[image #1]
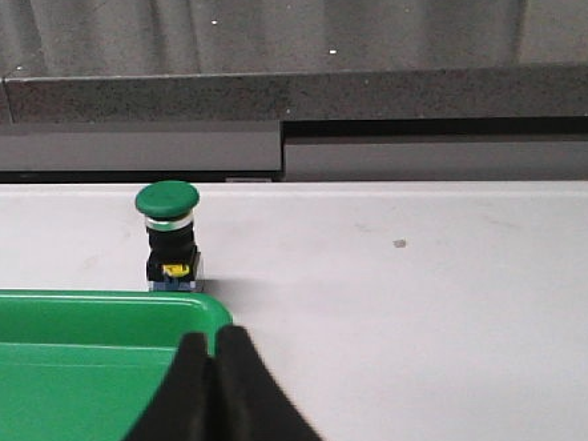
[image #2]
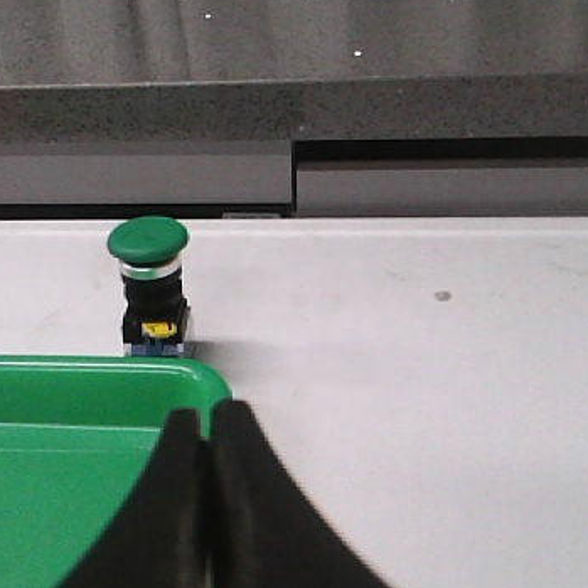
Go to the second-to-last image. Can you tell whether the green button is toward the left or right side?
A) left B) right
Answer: A
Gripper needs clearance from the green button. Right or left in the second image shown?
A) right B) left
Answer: A
